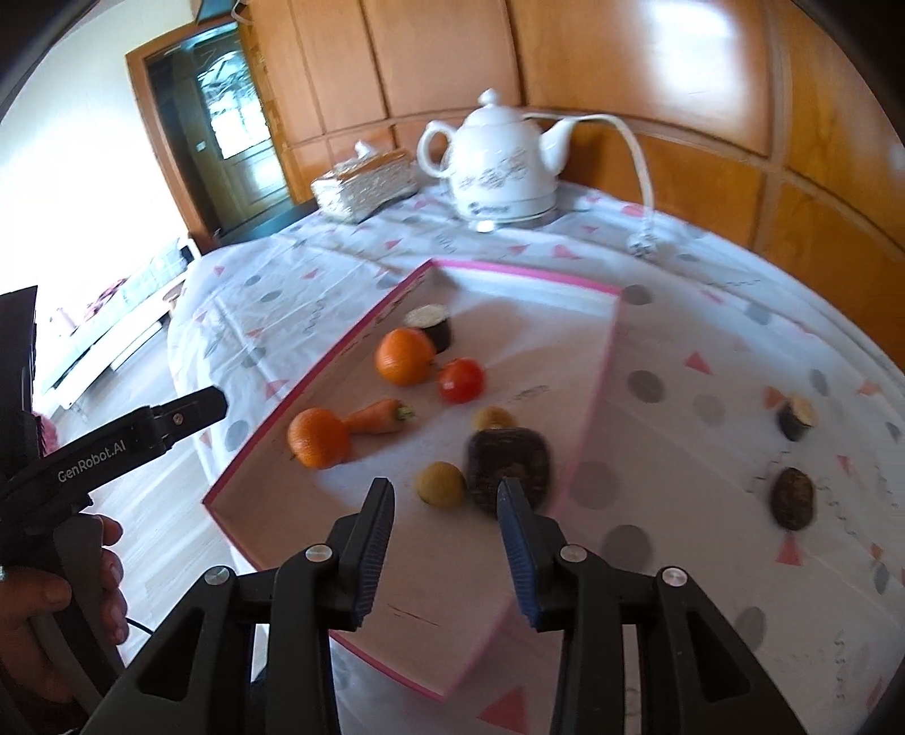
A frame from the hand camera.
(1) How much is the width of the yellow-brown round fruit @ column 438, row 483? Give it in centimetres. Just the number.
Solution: 2.7
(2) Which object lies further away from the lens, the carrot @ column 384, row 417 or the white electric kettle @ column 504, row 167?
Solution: white electric kettle
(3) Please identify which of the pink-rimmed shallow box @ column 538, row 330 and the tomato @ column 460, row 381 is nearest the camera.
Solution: tomato
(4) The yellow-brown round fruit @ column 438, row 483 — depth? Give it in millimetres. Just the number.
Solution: 177
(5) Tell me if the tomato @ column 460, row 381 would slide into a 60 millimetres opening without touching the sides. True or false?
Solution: True.
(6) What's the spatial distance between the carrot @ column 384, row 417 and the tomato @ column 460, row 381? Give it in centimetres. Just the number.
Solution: 5.3
